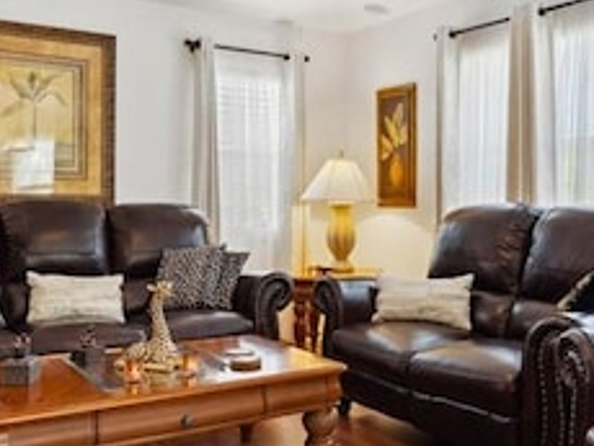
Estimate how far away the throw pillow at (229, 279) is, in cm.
417.6
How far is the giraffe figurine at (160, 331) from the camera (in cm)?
270.6
